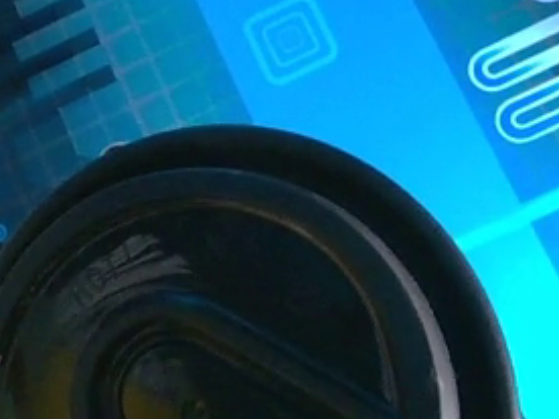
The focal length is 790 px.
- pixel <223, 383> depth value: 5 inches.
- pixel <426, 13> distance to camera: 30 inches.
- pixel <108, 110> distance from lens: 30 inches.
- pixel <31, 96> depth (from camera): 31 inches.
- lens-to-pixel <47, 100> distance: 31 inches.
